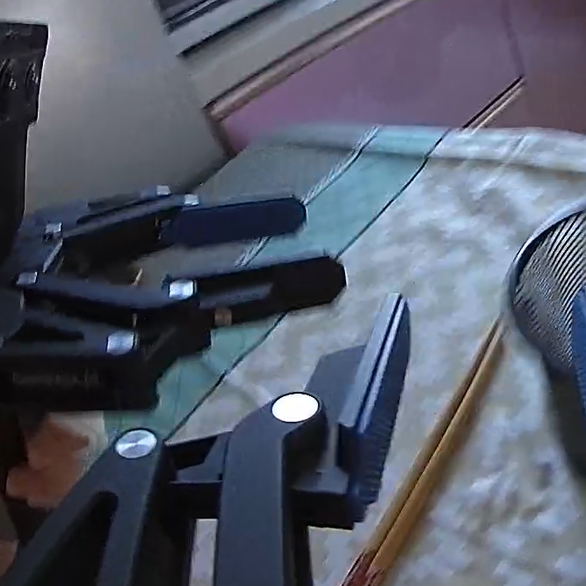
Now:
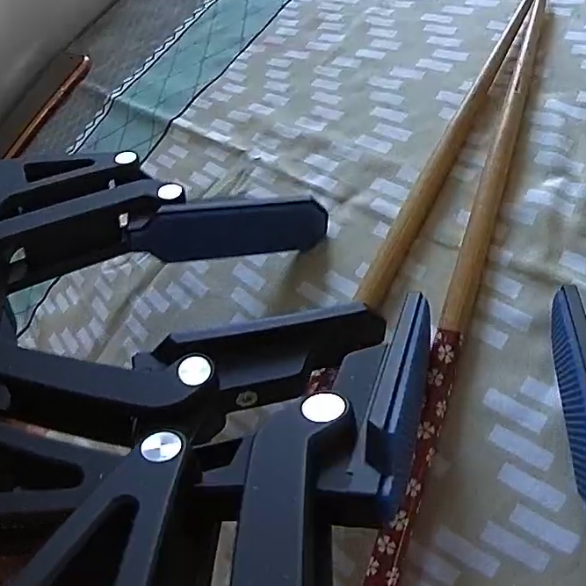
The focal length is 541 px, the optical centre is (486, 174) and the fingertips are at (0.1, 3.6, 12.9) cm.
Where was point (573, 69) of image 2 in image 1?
[514, 394]
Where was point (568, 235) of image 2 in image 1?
[497, 514]
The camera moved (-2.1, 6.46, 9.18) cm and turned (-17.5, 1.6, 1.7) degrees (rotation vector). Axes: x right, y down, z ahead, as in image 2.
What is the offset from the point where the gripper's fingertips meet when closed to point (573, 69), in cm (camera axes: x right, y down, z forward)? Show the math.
In image 1: (514, 394)
Lens distortion: too large to triangulate
Estimated depth ≈ 18.4 cm
Right of the camera = (x - centre x) · depth / focal length = (573 - 486) · 18.4 / 541 = 3.0 cm
Down from the camera = (y - centre y) · depth / focal length = (69 - 174) · 18.4 / 541 = -3.6 cm
Offset = (right, down, depth) - fingertips = (3.0, -3.6, 18.4) - (0.1, 3.6, 12.9) = (2.9, -7.2, 5.5) cm
Would the fingertips close on that exact spot? no
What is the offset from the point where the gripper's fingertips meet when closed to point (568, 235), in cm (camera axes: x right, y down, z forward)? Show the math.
In image 1: (497, 514)
Lens distortion: too large to triangulate
Estimated depth ≈ 14.5 cm
Right of the camera = (x - centre x) · depth / focal length = (568 - 486) · 14.5 / 541 = 2.2 cm
Down from the camera = (y - centre y) · depth / focal length = (235 - 174) · 14.5 / 541 = 1.6 cm
Offset = (right, down, depth) - fingertips = (2.2, 1.6, 14.5) - (0.1, 3.6, 12.9) = (2.1, -2.0, 1.6) cm
Would the fingertips close on that exact spot? no
